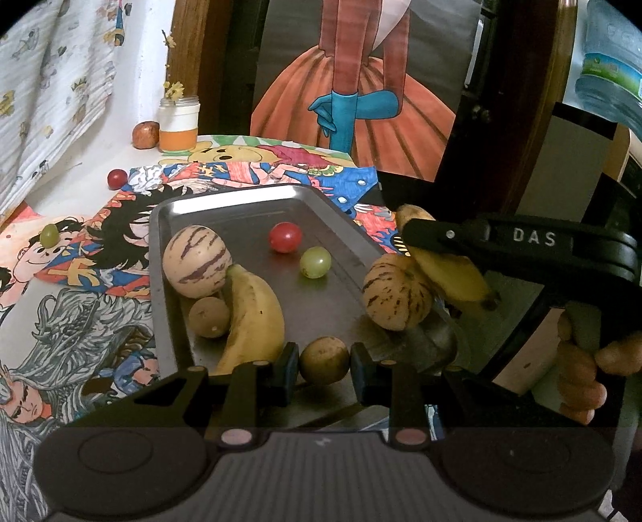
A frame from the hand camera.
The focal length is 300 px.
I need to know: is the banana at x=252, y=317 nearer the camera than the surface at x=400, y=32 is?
yes

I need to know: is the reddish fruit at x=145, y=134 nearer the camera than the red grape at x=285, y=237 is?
no

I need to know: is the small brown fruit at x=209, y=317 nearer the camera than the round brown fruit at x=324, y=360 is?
no

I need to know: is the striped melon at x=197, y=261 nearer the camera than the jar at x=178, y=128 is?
yes

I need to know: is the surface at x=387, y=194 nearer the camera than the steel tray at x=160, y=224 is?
no

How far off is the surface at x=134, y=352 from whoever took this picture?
about 15.8 centimetres

